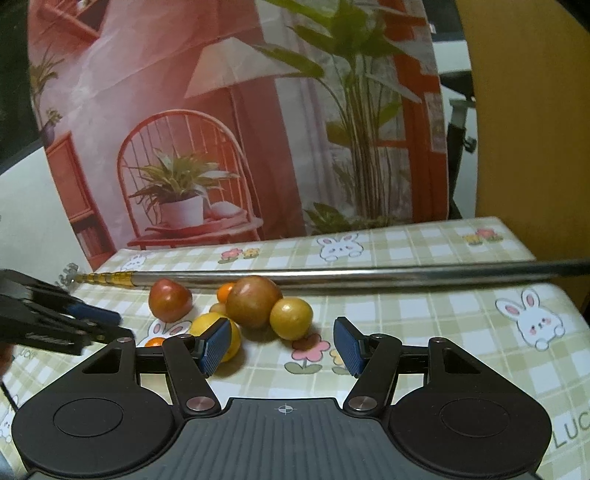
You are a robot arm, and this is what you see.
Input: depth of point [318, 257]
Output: About 17.6 inches from the camera.
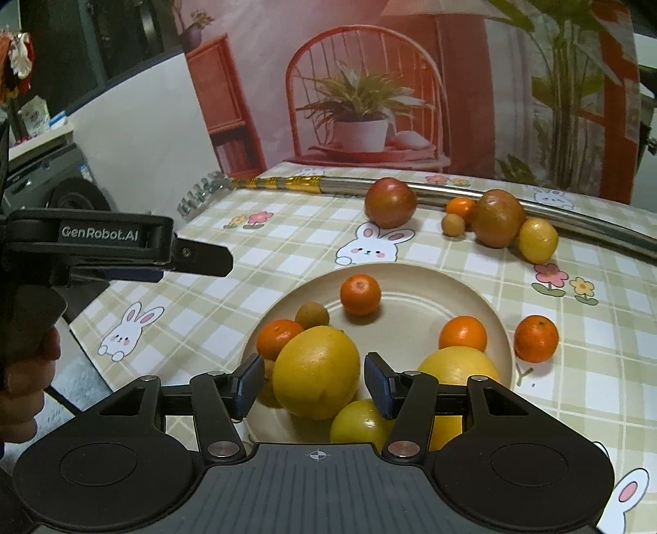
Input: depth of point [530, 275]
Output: About 10.3 inches from the camera.
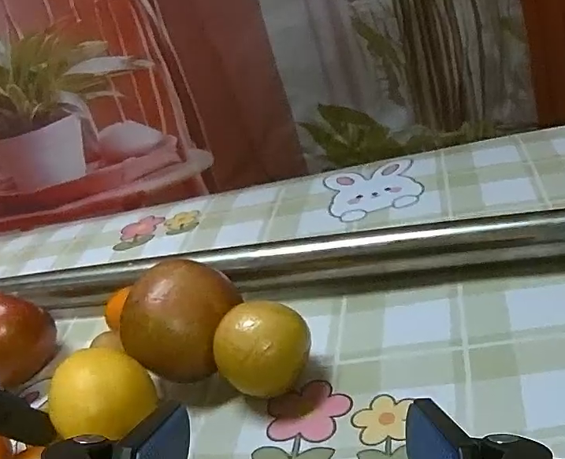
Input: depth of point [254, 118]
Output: About 27.7 inches from the camera.
